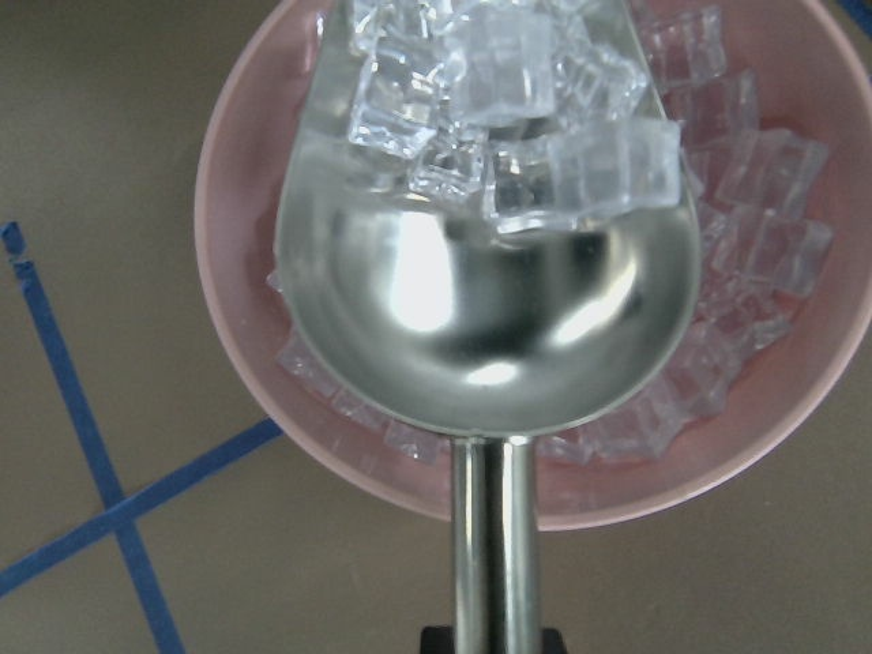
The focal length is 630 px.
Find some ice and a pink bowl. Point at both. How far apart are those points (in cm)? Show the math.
Ice: pixel (497, 48), depth ~ 15.5 cm
Pink bowl: pixel (804, 60), depth ~ 19.5 cm
Difference in the image plane ~ 10.0 cm
Depth difference = 19.5 - 15.5 = 4.0 cm
Total distance = sqrt(difference in the image plane**2 + depth difference**2) = sqrt(10.0**2 + 4.0**2) = 10.8 cm
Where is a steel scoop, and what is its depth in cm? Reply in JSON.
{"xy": [492, 341], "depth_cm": 14.8}
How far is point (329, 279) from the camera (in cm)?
14.8
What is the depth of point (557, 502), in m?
0.17
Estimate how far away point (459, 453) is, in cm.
13.2
